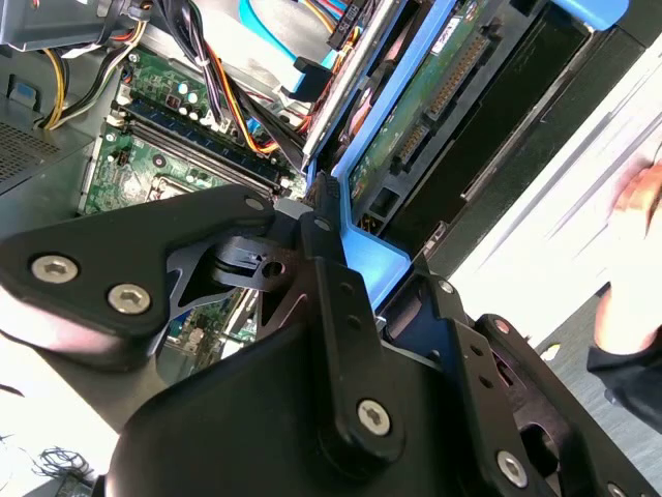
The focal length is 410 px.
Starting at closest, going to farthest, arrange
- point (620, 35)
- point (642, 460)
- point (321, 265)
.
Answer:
point (321, 265) < point (620, 35) < point (642, 460)

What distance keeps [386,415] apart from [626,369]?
616 mm

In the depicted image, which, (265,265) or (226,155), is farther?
(226,155)

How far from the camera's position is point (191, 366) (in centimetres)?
41.9

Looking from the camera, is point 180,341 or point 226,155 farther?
point 180,341

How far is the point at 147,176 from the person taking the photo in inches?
14.71

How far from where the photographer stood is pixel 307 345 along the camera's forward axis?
7.9cm

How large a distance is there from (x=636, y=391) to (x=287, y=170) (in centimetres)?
52.4

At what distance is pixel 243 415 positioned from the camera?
0.061 meters

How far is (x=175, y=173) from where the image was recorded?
37.3 cm

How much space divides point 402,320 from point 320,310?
0.051 meters

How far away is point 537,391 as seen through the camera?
0.098 metres

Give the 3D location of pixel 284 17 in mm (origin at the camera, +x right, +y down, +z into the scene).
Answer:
(-35, -181, 321)

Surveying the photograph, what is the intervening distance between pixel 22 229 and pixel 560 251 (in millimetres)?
491

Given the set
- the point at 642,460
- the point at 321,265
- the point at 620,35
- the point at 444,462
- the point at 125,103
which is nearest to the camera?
the point at 444,462

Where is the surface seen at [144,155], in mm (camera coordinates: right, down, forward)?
(-166, -81, 364)

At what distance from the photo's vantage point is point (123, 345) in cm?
6.2

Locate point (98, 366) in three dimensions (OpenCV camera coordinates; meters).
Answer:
(-0.036, 0.019, 0.063)

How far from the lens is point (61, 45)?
8.86 inches

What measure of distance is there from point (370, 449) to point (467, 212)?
0.572ft

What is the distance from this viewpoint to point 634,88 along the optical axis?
346 millimetres

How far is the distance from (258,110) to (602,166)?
1.050 feet
